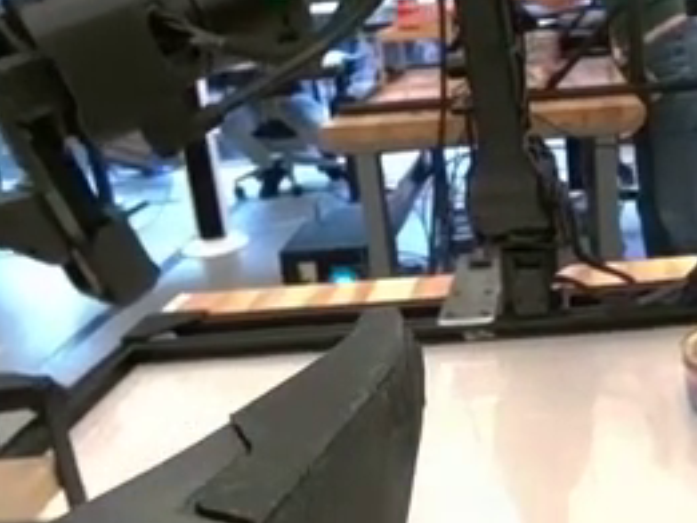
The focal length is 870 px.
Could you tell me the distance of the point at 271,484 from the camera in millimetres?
68

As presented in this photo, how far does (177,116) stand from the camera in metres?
0.31

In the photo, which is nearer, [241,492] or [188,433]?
[241,492]

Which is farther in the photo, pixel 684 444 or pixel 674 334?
pixel 674 334

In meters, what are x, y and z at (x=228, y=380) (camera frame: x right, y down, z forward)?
(-0.097, 0.100, 0.784)

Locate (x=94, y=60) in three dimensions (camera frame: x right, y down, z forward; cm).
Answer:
(-8.2, -6.8, 30.8)

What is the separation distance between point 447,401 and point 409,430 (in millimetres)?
592

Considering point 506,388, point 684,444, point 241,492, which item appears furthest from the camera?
point 506,388

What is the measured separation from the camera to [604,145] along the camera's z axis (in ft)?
6.69

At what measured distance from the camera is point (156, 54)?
0.30 meters

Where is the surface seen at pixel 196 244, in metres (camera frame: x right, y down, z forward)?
(-0.624, -0.081, 3.941)

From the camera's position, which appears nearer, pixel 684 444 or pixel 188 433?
pixel 684 444

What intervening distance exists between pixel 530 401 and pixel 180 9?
0.42 metres

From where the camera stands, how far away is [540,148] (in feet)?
2.31

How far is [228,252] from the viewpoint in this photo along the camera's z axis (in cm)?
379.4

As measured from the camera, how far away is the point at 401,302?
2.819ft

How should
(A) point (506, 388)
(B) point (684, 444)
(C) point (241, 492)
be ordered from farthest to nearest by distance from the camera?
1. (A) point (506, 388)
2. (B) point (684, 444)
3. (C) point (241, 492)

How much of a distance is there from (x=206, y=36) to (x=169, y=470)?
287 mm

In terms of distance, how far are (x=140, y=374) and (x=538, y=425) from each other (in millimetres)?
381

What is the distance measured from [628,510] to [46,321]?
10.963 ft

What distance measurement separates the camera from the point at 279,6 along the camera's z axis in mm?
370

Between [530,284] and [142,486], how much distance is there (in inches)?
28.12

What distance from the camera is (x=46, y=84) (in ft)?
1.08
